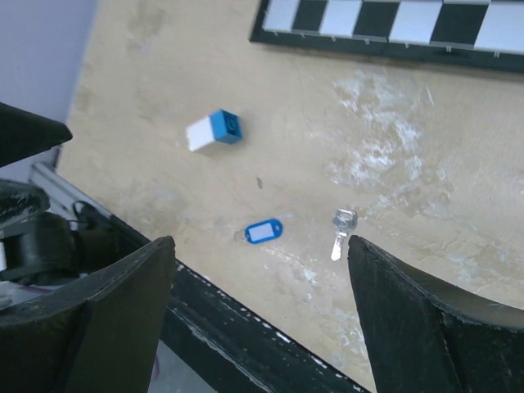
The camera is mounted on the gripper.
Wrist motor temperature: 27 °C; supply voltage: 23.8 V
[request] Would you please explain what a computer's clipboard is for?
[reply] It temporarily holds copied or cut content so that it can be pasted elsewhere.
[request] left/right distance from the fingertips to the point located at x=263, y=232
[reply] Right: 0.004 m
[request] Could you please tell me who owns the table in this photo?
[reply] Sorry, the photo can't show that.
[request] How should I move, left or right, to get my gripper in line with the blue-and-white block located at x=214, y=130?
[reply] Left
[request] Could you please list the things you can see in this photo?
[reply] I can see a tan work surface, part of a checkered board, a few small items coloured blue, white or silver, and dark gripper parts.
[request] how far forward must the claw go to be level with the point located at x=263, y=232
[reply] ~0.171 m
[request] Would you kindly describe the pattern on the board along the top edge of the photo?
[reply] Alternating black and white squares.
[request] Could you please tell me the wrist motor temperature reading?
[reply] It is 27 °C.
